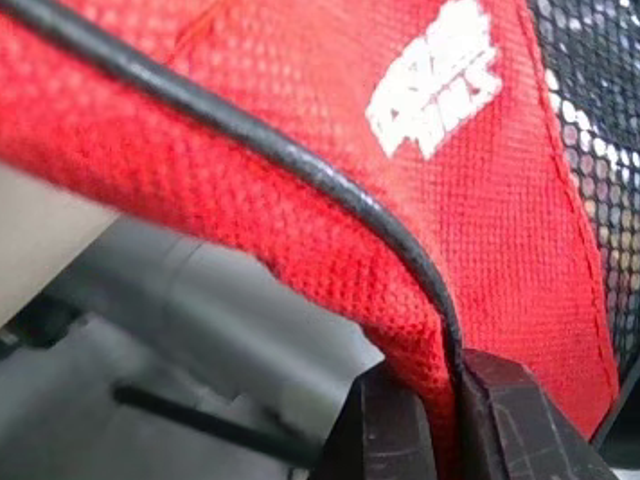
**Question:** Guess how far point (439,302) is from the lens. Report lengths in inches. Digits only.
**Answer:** 3.1

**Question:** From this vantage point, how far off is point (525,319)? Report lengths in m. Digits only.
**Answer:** 0.147

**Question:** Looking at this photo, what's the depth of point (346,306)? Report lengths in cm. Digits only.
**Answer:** 7.4

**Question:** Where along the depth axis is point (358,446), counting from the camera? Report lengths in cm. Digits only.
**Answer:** 7.3

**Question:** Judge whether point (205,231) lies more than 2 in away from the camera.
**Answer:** yes

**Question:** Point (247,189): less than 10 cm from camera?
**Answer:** yes

